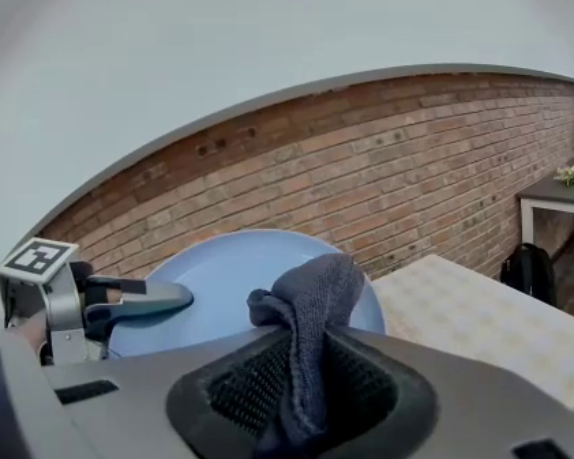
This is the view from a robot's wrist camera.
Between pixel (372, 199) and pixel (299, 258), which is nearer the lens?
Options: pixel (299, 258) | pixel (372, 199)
pixel (299, 258)
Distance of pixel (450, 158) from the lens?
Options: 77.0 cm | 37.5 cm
77.0 cm
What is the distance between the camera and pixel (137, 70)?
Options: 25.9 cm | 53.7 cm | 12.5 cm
53.7 cm
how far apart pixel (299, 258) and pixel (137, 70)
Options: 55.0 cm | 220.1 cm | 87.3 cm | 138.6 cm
87.3 cm
